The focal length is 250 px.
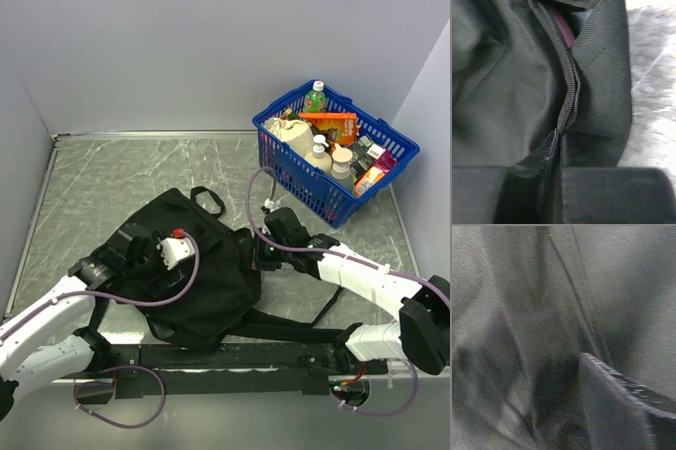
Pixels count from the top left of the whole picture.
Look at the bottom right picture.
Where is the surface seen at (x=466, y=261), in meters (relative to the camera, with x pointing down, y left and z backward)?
(-0.044, 0.056, -0.133)

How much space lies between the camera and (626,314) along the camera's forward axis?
0.516 ft

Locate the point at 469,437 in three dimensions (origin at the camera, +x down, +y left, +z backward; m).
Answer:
(0.066, 0.062, -0.156)

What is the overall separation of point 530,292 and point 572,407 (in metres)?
0.075

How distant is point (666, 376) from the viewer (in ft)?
0.524

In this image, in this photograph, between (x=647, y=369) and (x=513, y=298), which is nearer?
(x=513, y=298)

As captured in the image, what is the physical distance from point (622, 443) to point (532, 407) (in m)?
0.078

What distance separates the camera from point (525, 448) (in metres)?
0.162

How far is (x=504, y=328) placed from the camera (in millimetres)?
140

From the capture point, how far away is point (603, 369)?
0.115 metres

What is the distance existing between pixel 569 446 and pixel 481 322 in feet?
0.303

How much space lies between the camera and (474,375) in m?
0.146

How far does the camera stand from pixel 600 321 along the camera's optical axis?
15.6 centimetres

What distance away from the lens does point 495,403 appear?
0.498ft

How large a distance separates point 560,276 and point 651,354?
74 millimetres

